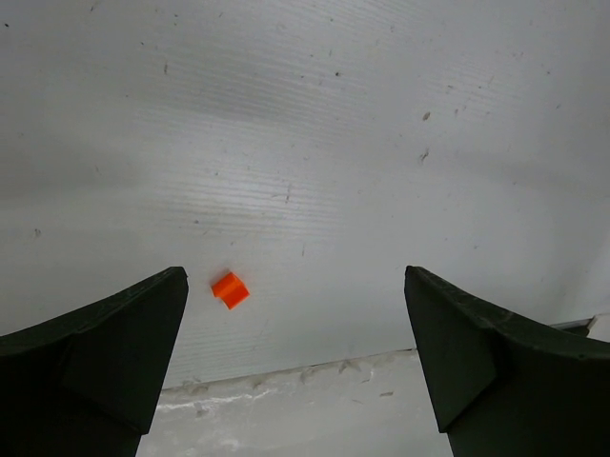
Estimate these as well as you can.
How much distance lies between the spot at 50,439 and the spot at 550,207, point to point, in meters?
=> 0.393 meters
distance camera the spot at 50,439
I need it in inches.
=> 3.0 inches
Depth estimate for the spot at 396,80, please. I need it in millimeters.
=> 210 millimeters
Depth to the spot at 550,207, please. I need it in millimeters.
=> 344 millimeters
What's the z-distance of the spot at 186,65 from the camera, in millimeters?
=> 161 millimeters
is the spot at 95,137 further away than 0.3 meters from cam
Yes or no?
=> no
